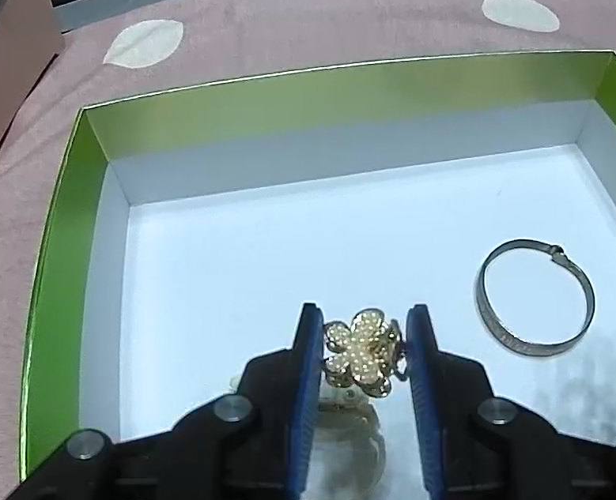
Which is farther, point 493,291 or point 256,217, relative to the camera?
point 256,217

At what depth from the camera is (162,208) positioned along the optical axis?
25.3cm

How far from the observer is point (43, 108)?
1.039ft

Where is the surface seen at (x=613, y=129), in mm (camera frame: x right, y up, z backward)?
(166, 63, -222)

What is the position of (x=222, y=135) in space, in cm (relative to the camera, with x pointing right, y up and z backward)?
(-4.1, 5.3, -22.2)

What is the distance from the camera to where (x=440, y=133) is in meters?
0.240

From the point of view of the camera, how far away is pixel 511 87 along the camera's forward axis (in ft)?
0.717

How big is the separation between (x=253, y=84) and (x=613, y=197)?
0.204 m

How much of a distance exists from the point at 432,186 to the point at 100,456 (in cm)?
21.7

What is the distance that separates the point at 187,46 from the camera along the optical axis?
1.109 feet

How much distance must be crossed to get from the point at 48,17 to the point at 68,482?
40.0cm

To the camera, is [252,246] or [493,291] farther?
[252,246]

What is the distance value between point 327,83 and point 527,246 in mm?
126

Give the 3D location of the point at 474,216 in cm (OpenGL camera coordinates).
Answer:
(8.5, 1.6, -23.9)

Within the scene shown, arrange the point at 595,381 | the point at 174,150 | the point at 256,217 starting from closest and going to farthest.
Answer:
the point at 595,381 → the point at 174,150 → the point at 256,217

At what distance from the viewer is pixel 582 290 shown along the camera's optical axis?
0.688ft

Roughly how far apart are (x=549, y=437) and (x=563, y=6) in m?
0.437

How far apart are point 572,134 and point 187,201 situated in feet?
0.742

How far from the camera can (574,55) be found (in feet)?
0.673

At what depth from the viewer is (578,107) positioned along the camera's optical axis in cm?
23.6

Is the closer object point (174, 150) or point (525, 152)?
point (174, 150)

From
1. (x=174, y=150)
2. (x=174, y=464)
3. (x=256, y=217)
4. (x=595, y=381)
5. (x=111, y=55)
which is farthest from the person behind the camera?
(x=111, y=55)

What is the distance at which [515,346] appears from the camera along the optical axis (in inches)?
7.70
